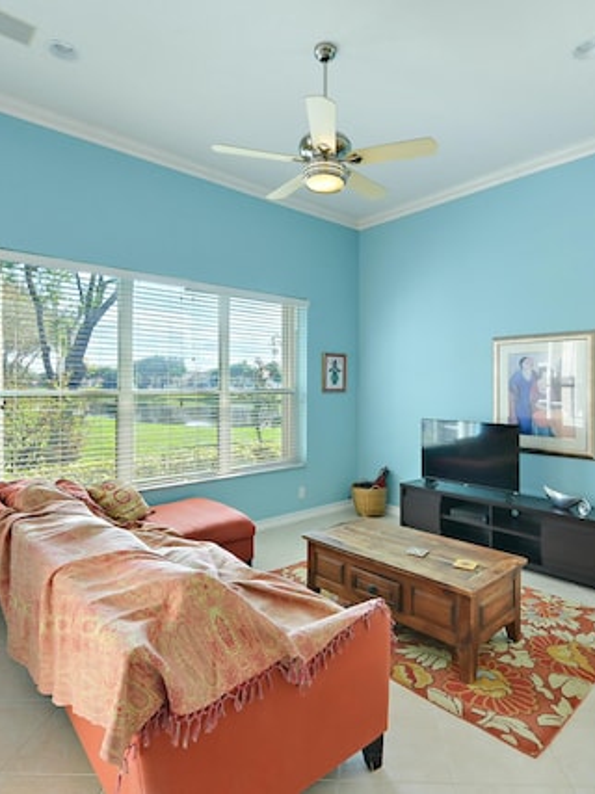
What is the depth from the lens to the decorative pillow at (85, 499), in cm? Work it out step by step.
Opposite edges: (55, 480), (106, 516)
Real size across the line of sight ≈ 37.0 cm
Size in pixels = √((106 - 55)² + (516 - 480)²) = 62 px
Focal length ≈ 490 px
Depth = focal length × real size / size in pixels = 490 × 37.0 / 62 = 292.4 cm
